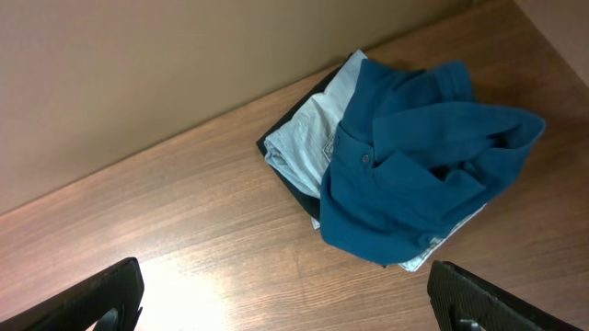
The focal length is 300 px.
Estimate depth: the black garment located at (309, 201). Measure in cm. Around 44.9 centimetres.
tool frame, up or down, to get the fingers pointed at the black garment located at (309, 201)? Down.
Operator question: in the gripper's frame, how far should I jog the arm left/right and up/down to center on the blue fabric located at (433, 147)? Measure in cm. Right by 15.3 centimetres; down by 4.7 centimetres.
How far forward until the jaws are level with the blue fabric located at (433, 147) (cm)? Around 23.3 centimetres.
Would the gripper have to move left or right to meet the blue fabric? Right.
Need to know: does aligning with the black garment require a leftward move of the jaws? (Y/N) N.
